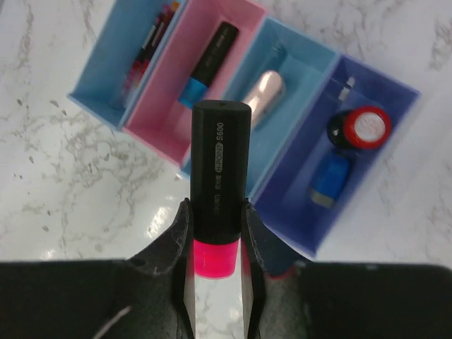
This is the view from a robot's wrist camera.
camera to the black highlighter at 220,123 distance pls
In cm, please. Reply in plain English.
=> It's about 11.4 cm away.
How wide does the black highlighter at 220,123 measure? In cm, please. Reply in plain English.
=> Around 2.6 cm, I'd say.
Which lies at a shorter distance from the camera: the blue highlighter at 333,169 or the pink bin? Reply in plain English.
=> That's the blue highlighter.
